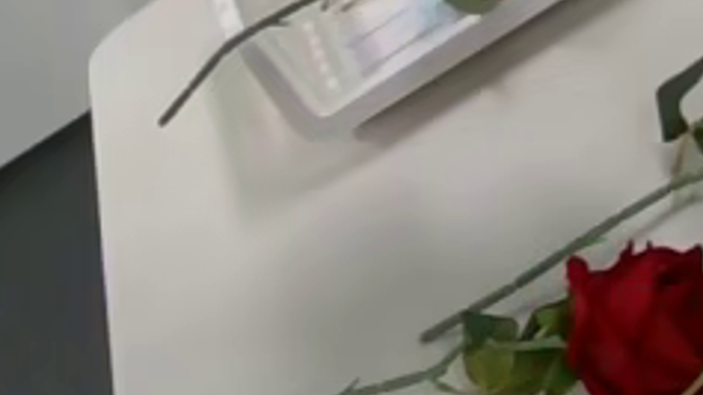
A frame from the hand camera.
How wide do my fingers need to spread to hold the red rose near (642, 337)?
approximately 7.8 centimeters
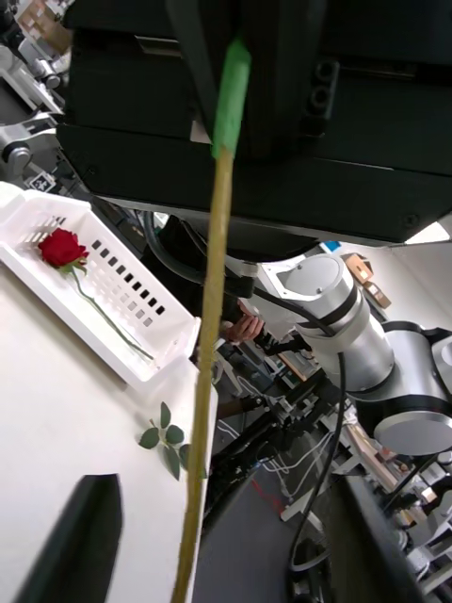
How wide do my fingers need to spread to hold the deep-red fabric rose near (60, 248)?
approximately 6.8 centimeters
